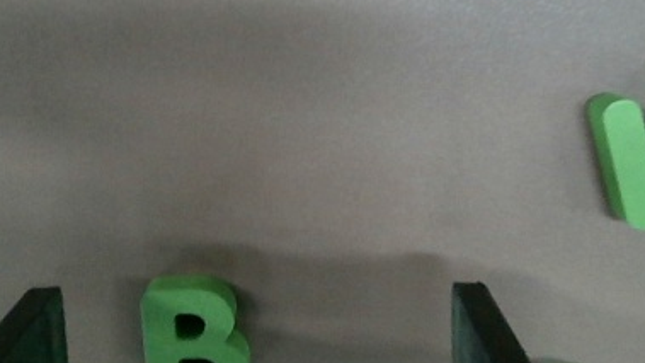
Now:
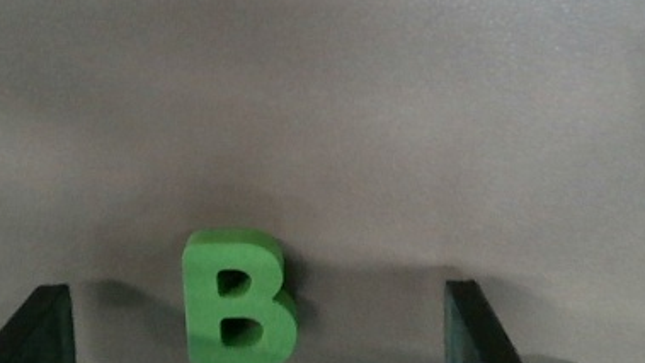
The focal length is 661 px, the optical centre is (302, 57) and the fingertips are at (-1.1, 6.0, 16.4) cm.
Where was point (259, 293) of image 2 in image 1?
[213, 336]
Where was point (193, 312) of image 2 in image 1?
[152, 353]
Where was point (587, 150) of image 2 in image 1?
[514, 198]
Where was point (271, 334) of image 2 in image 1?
out of view
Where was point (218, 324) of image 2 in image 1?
out of view
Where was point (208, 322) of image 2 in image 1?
out of view
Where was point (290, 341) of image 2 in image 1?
out of view
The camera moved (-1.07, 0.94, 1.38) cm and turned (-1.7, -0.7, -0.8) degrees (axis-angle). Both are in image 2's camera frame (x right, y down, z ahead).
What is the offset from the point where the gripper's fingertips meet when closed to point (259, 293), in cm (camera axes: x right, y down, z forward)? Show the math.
In image 1: (213, 336)
Lens distortion: small
Without the rotation = (213, 336) rotated by (1.7, 0.7, 0.8) degrees = (219, 312)
Disparity in x = 219 - 259 = -40 px
Pixels from centre = 219 - 302 = -83 px
Depth = (focal length * move right - pixels from centre * move ahead) / disparity = (661 * (-1.07) - (-83) * 1.38) / (-40) = (-707.27 - (-114.54)) / (-40) = -592.73 / (-40) = 14.8 cm
Right of the camera = (x - centre x) * depth / focal length = (259 - 302) * 14.8 / 661 = -1.0 cm
Down from the camera = (y - centre y) * depth / focal length = (293 - 57) * 14.8 / 661 = 5.3 cm
From the fingertips = (right, down, depth) - fingertips = (-1.0, 5.3, 14.8) - (-1.1, 6.0, 16.4) = (0.1, -0.7, -1.6) cm
Between the fingers? yes
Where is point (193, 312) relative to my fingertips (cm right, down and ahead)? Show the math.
In image 1: (152, 353)
Lens distortion: small
Without the rotation = (152, 353) rotated by (1.7, 0.7, 0.8) degrees = (158, 327)
Disparity in x = 158 - 193 = -35 px
Pixels from centre = 158 - 302 = -144 px
Depth = (focal length * move right - pixels from centre * move ahead) / disparity = (661 * (-1.07) - (-144) * 1.38) / (-35) = (-707.27 - (-198.72)) / (-35) = -508.55 / (-35) = 14.5 cm
Right of the camera = (x - centre x) * depth / focal length = (193 - 302) * 14.5 / 661 = -2.4 cm
Down from the camera = (y - centre y) * depth / focal length = (312 - 57) * 14.5 / 661 = 5.6 cm
From the fingertips = (right, down, depth) - fingertips = (-2.4, 5.6, 14.5) - (-1.1, 6.0, 16.4) = (-1.3, -0.4, -1.9) cm
Between the fingers? yes
